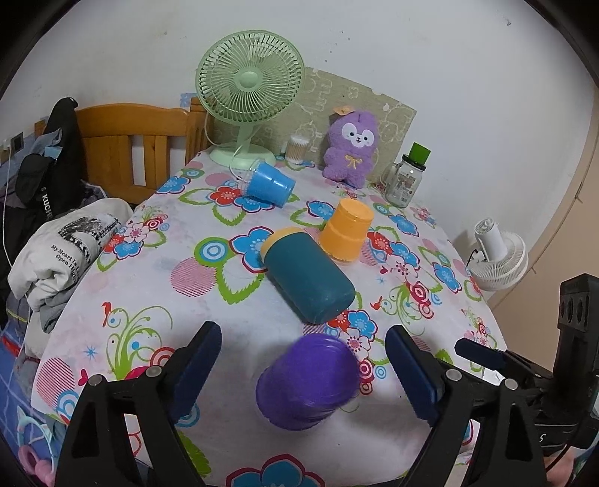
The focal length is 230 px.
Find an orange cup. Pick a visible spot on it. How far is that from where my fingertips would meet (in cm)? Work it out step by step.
Where the fingertips would meet: at (300, 320), depth: about 13.1 cm
Orange cup: at (341, 239), depth: about 31.4 cm
Ahead = object depth - fingertip depth = 31.4 - 13.1 = 18.3 cm
Right of the fingertips: about 5.8 cm
Down from the fingertips: about -6.4 cm
Distance = sqrt(ahead^2 + right^2 + down^2) = sqrt(18.3^2 + 5.8^2 + (-6.4)^2) = 20.2 cm
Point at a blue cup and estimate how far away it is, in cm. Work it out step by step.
Position in the image: (265, 183)
Edge pixels: (259, 200), (276, 168)
Size in the image = sqrt((276 - 259)^2 + (200 - 168)^2) = 36 px
Real size: about 6.4 cm
Distance = focal length * real size / size in the image = 230 * 6.4 / 36 = 40.9 cm
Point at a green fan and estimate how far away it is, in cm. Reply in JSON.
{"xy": [250, 75], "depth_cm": 31.5}
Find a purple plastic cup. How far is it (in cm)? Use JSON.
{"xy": [315, 377], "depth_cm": 11.9}
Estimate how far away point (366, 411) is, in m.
0.186
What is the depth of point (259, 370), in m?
0.195
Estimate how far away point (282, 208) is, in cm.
41.3
